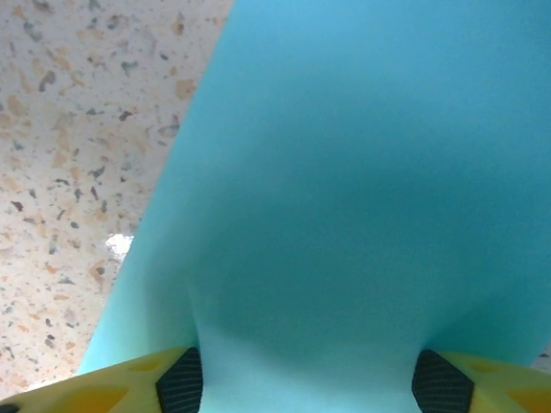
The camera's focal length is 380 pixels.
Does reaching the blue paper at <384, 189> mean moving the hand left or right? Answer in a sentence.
With respect to the fingers, the blue paper at <384, 189> is located on the right.
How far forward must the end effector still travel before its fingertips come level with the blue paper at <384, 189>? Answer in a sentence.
The approach-axis offset between the TCP and the blue paper at <384, 189> is 0.7 centimeters.
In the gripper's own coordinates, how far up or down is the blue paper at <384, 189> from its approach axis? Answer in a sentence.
The gripper's vertical error to the blue paper at <384, 189>, expressed in its own frame, is 4.4 centimeters up.
